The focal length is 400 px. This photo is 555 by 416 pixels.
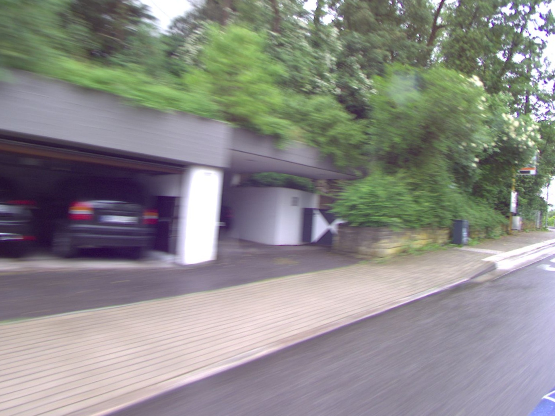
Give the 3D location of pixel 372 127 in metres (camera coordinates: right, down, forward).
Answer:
(2.70, -2.22, 11.78)

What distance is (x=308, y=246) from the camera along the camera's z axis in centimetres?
1175

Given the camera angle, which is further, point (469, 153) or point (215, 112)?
point (469, 153)

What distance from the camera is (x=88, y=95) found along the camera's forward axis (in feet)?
19.6

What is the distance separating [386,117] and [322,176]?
3.62m

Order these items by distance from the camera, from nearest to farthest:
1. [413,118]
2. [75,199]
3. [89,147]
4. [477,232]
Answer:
[89,147] → [75,199] → [413,118] → [477,232]

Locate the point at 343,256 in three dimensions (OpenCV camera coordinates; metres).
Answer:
(1.62, 1.15, 10.19)

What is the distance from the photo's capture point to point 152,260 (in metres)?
7.98

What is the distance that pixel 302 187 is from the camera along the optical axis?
13.7 metres

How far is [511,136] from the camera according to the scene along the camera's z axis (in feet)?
51.6

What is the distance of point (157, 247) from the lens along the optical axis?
29.0ft

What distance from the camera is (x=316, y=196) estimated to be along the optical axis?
1361 cm

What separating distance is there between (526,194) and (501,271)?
1380 cm

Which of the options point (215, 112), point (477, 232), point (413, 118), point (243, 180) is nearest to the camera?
point (215, 112)

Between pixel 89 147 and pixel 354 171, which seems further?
pixel 354 171

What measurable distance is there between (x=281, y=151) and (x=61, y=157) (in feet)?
16.8

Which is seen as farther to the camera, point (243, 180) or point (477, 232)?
point (477, 232)

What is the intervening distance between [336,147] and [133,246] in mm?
5553

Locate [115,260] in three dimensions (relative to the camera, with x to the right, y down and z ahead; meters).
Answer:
(-3.20, 0.99, 7.65)

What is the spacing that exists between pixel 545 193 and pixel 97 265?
2372 centimetres

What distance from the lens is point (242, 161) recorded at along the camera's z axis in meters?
11.2

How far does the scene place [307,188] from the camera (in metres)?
13.7

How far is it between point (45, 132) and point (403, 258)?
8.19 metres
